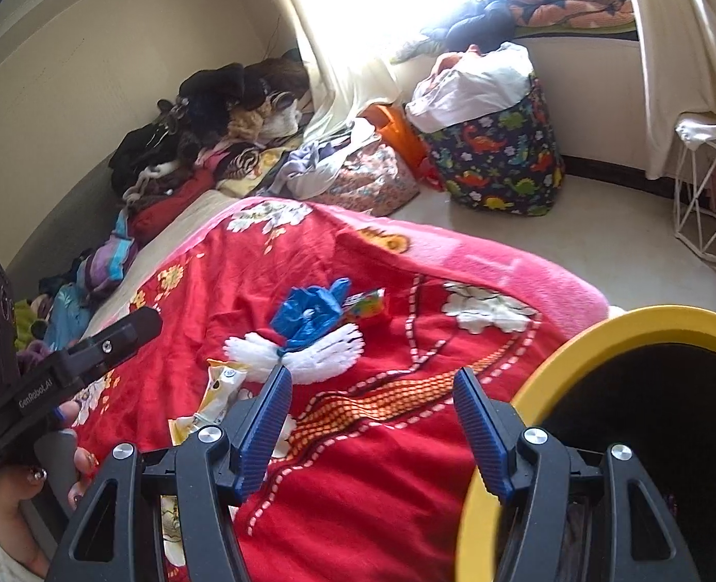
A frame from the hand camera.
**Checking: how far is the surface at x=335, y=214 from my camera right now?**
Roughly 0.436 metres

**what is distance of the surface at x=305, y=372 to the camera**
Roughly 0.232 metres

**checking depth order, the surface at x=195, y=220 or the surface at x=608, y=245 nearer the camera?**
The surface at x=608, y=245

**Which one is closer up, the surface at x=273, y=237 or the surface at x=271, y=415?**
The surface at x=271, y=415

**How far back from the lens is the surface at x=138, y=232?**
Roughly 1.228 metres

